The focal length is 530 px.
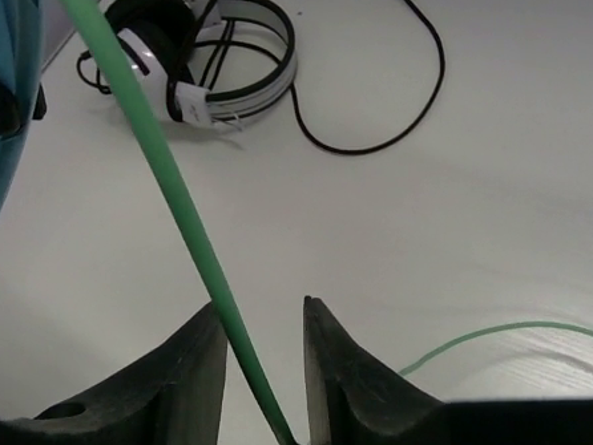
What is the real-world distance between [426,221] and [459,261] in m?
0.04

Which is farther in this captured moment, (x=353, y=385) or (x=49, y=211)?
(x=49, y=211)

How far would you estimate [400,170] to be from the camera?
1.461ft

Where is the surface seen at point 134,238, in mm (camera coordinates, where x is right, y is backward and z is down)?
(-151, -488, 15)

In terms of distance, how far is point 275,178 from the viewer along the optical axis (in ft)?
1.56

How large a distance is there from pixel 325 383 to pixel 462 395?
297 millimetres

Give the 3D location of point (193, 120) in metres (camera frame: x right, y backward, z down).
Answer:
(-0.098, -0.501, -0.097)

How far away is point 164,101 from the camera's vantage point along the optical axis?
1.601 ft

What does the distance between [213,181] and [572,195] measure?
0.30m

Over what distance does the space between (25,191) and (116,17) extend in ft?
0.69

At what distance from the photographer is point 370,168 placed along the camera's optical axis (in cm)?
45.5

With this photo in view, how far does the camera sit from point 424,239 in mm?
410

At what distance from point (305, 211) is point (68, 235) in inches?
9.52

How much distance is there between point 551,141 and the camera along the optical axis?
1.380 feet

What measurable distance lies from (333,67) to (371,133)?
0.09 m

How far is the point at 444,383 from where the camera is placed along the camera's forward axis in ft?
1.17

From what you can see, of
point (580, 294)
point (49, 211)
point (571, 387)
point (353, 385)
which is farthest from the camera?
point (49, 211)

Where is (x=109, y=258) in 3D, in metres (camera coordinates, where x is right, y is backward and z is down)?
(-0.175, -0.486, 0.034)

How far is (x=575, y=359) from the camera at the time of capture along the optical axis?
340mm

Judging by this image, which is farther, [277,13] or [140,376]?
[277,13]

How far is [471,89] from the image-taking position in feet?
1.53

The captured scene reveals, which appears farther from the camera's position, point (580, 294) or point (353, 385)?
point (580, 294)

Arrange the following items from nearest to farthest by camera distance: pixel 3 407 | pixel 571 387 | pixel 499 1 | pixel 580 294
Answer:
pixel 571 387, pixel 580 294, pixel 3 407, pixel 499 1
